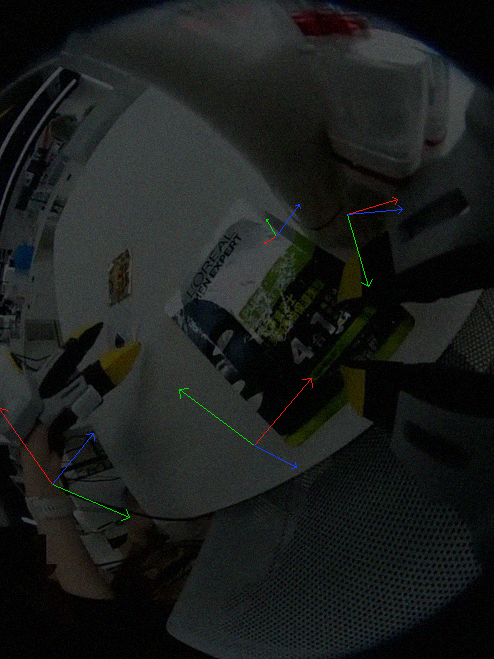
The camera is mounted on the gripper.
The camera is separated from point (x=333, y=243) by 12 centimeters.
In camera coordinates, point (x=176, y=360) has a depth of 19 centimeters.
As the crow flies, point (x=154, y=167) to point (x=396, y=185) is 31 centimeters.
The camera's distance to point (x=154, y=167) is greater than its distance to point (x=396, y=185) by 18 centimeters.
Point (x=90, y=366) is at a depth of 17 centimeters.
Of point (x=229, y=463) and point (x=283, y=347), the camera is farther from point (x=229, y=463).
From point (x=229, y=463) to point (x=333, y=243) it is 19 centimeters.
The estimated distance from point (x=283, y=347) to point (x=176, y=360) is 10 centimeters.
